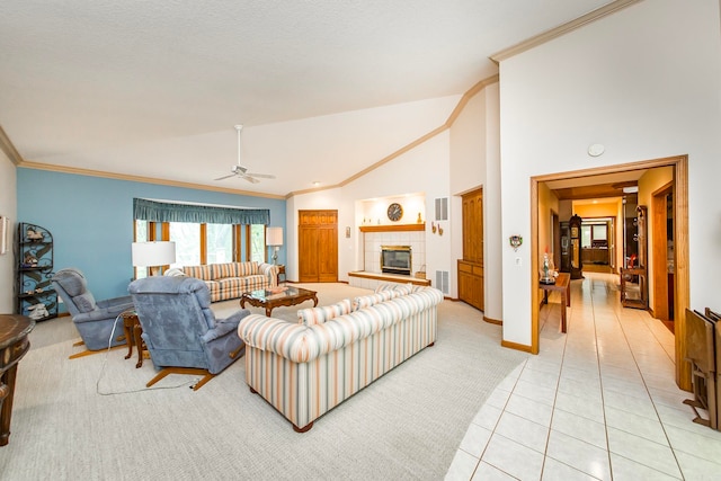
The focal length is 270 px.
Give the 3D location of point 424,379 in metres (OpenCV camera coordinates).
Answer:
(0.62, 1.36, 2.68)

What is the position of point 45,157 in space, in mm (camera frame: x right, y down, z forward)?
(-5386, -1426, 4676)

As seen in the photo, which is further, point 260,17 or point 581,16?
point 581,16

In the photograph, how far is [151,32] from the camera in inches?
85.5

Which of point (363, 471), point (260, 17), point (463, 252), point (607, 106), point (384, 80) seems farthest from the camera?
point (463, 252)

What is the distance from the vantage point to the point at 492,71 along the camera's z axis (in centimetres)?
376

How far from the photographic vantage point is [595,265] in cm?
1212

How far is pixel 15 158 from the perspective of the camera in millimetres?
4516

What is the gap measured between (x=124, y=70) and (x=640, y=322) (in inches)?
290

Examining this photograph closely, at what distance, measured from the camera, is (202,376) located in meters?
2.75

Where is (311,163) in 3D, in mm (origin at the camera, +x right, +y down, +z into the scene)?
(-1127, -1761, 6285)

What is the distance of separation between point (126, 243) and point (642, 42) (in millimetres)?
8634

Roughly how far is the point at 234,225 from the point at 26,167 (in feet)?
13.1

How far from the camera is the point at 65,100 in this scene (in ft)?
9.82

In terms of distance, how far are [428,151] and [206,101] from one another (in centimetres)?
445

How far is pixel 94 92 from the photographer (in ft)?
9.51

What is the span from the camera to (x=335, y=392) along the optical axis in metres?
2.18

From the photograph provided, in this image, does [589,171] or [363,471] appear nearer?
[363,471]

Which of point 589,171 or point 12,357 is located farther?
point 589,171

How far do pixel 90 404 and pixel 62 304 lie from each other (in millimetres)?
4274

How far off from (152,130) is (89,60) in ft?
5.42

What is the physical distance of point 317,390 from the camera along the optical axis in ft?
6.67

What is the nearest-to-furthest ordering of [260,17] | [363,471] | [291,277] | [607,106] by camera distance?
[363,471], [260,17], [607,106], [291,277]
